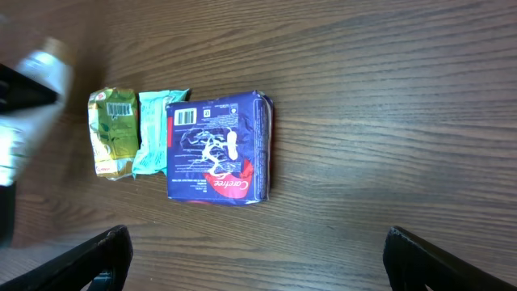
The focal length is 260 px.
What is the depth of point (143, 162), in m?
0.355
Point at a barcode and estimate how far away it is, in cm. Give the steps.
Position in the image: (119, 109)
Edge pixels: (107, 109), (131, 109)
Size in the image = 131 - 107 = 24 px
True size ~ 3.0 cm
Distance = focal length * true size / size in the image = 260 * 3.0 / 24 = 32.5 cm
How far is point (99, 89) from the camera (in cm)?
45.8
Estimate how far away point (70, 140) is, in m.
0.478
